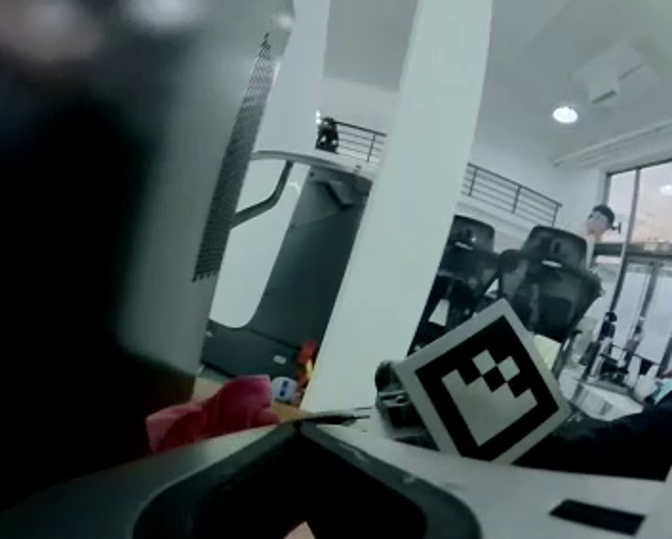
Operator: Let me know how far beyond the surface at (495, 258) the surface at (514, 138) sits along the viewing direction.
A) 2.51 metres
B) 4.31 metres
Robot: B)
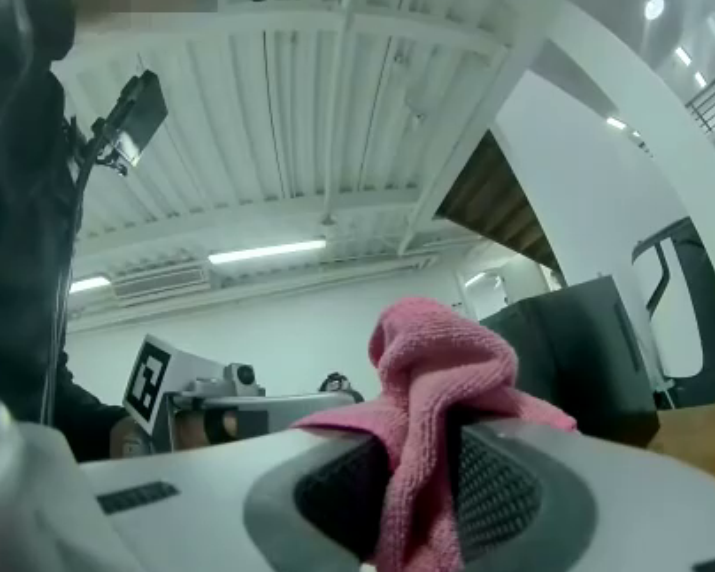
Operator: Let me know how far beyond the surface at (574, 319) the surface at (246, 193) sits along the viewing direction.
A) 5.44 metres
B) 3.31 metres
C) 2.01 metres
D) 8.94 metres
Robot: C)
